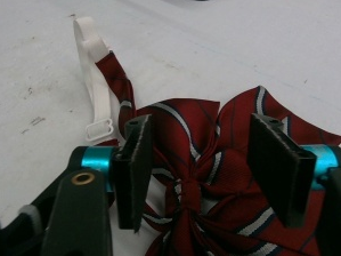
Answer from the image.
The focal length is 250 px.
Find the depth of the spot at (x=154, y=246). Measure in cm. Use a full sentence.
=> From the viewpoint of this photo, the spot at (x=154, y=246) is 10.1 centimetres away.
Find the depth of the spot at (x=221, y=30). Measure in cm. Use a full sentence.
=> From the viewpoint of this photo, the spot at (x=221, y=30) is 22.9 centimetres away.
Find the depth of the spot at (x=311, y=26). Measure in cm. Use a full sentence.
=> From the viewpoint of this photo, the spot at (x=311, y=26) is 23.1 centimetres away.
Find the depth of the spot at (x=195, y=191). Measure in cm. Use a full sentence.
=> From the viewpoint of this photo, the spot at (x=195, y=191) is 11.1 centimetres away.
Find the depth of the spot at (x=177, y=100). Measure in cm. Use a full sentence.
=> From the viewpoint of this photo, the spot at (x=177, y=100) is 14.8 centimetres away.
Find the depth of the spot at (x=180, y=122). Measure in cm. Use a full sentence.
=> From the viewpoint of this photo, the spot at (x=180, y=122) is 13.7 centimetres away.
